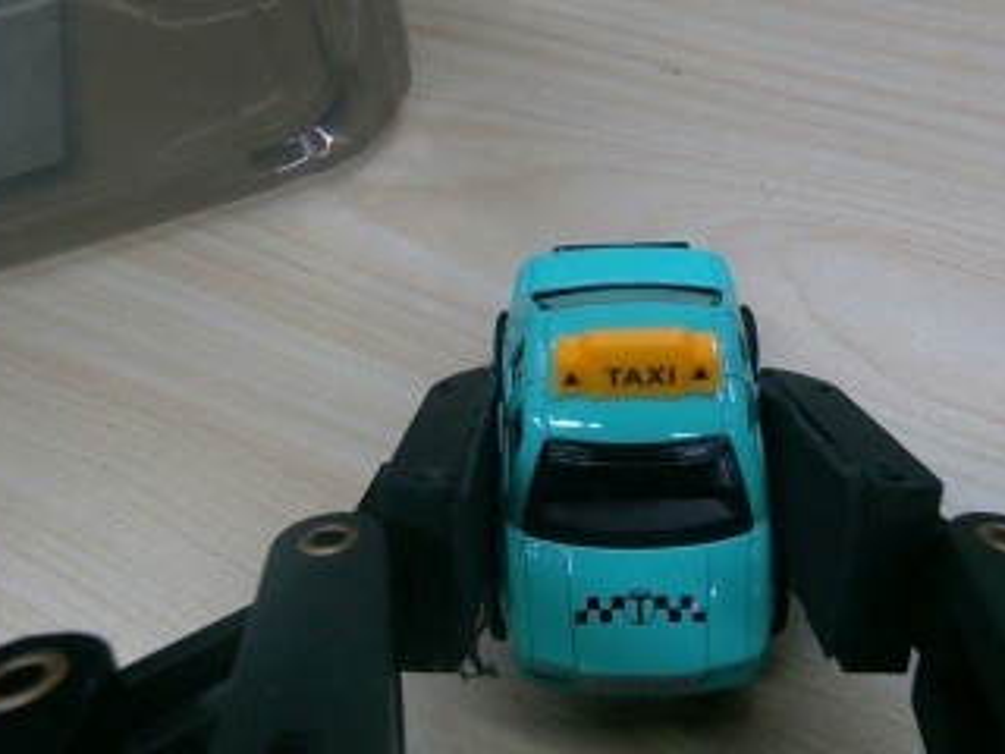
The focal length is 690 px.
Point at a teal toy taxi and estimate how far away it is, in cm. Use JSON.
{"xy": [642, 604], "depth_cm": 7.2}
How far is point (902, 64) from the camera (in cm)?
15.4
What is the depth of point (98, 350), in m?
0.130
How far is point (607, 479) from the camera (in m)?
0.072
